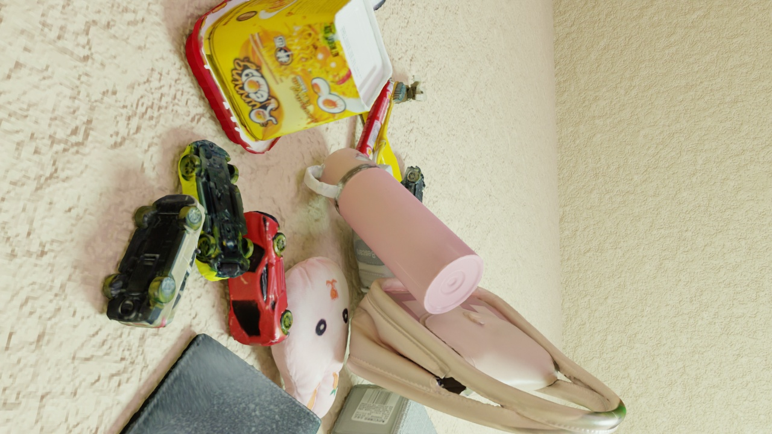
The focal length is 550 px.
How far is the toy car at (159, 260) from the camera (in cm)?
35.5
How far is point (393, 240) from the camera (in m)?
0.488
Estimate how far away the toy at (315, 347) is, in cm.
50.6
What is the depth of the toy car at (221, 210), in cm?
40.7
